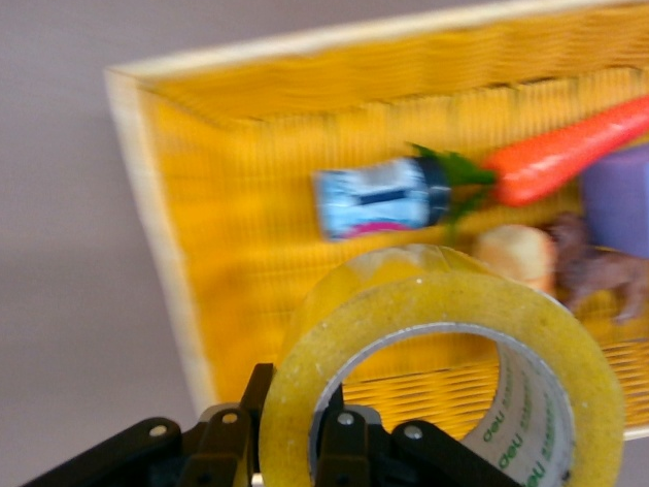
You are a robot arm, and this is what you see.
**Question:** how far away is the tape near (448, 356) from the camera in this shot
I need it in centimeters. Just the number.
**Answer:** 29.1

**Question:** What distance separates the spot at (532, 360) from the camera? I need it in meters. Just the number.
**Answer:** 0.116

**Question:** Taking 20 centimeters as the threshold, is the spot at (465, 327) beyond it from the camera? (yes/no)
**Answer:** no

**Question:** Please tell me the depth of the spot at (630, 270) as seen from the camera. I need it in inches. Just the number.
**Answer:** 10.7

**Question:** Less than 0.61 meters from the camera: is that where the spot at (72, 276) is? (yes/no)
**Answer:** yes

